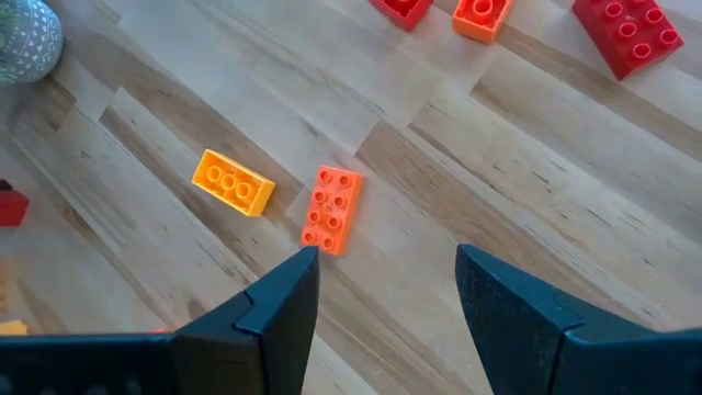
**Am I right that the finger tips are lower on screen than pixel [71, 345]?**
No.

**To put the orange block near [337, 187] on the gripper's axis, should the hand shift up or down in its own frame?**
In gripper coordinates, pointing straight at the orange block near [337, 187] requires the gripper to move down.

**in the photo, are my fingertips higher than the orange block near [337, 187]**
No.

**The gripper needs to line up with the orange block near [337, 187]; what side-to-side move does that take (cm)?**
Measured left/right from the fingertips, the orange block near [337, 187] sits 2.6 cm to the left.

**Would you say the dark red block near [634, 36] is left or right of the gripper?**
To center on the dark red block near [634, 36], the arm must translate right.

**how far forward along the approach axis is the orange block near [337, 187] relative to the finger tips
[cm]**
Depth-wise, along the approach, the orange block near [337, 187] lies in front of the fingers by 16.3 cm.

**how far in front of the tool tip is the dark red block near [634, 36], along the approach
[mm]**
Depth-wise, along the approach, the dark red block near [634, 36] lies in front of the fingers by 155 mm.

